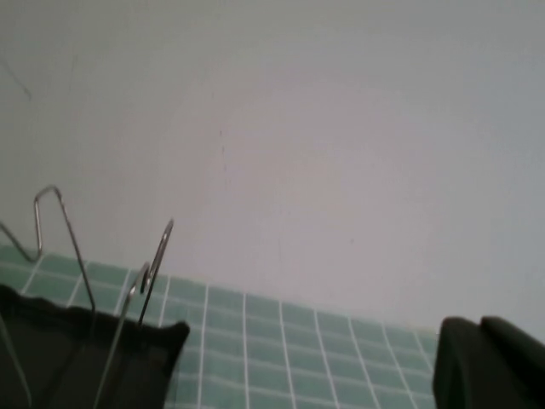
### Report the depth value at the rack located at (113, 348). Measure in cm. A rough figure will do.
about 50 cm

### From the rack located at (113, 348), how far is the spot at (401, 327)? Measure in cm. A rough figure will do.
about 41 cm

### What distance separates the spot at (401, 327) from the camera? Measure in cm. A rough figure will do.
about 74 cm

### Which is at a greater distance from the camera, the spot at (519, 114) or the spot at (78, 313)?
the spot at (519, 114)

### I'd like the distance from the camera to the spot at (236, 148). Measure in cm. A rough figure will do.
about 60 cm

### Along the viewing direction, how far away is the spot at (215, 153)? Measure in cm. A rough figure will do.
about 60 cm

